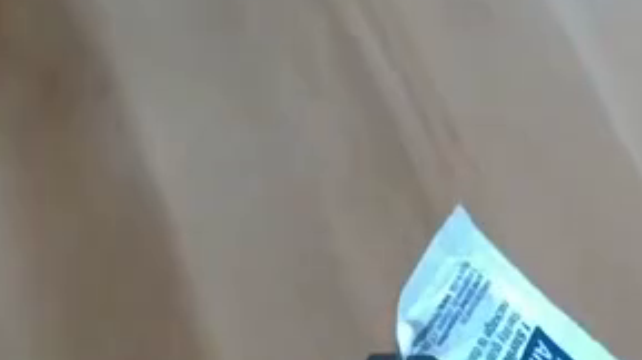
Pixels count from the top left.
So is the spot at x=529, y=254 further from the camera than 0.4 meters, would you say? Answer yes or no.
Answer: No
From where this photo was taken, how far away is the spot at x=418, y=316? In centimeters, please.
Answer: 19.4 centimeters
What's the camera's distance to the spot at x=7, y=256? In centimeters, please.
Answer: 20.1 centimeters
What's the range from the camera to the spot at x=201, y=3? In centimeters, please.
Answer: 23.4 centimeters
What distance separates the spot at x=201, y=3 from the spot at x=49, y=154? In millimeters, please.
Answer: 67 millimeters
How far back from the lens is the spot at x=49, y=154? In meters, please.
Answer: 0.213 meters
